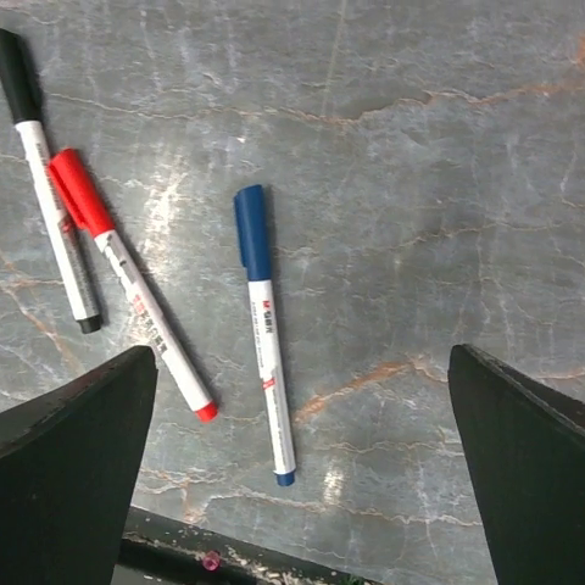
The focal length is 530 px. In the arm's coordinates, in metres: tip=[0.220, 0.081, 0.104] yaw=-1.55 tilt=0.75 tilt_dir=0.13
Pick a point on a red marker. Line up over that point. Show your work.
Red marker: pixel (67, 173)
Going straight down, the gripper lands at: (326, 303)
Gap right in the picture ≈ -0.115 m
Gap up in the picture ≈ 0.059 m
Picture right, in the arm's axes = (cos(yaw), sin(yaw)) = (cos(-1.55), sin(-1.55)) = (0.021, -1.000)
Picture up, in the arm's axes = (-sin(yaw), cos(yaw)) = (1.000, 0.021)
Move = gap right * picture right + gap up * picture up = -0.115 * (0.021, -1.000) + 0.059 * (1.000, 0.021) = (0.057, 0.116) m
Goal = tip + move = (0.220, 0.081) + (0.057, 0.116) = (0.277, 0.197) m
Length of the move = sqrt(0.057^2 + 0.116^2) = 0.129 m
Lined up already (within 0.02 m)? 0.129 >= 0.02, so no
